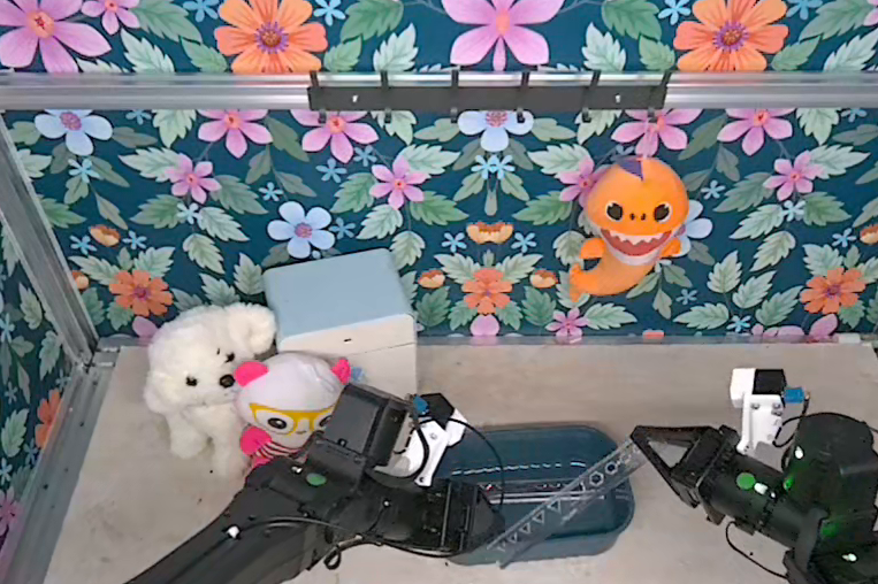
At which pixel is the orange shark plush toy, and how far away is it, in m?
(638, 208), 0.985 m
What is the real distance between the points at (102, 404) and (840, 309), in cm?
106.5
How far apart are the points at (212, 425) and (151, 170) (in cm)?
32.9
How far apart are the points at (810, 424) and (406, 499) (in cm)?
34.1
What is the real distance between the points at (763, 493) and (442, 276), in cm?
59.7
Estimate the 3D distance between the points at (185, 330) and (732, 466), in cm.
60.3
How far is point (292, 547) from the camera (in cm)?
59.9
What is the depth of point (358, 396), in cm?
69.0
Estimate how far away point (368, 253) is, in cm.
112.8
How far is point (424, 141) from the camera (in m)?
1.027
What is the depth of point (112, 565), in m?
1.006
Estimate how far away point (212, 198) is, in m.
1.081
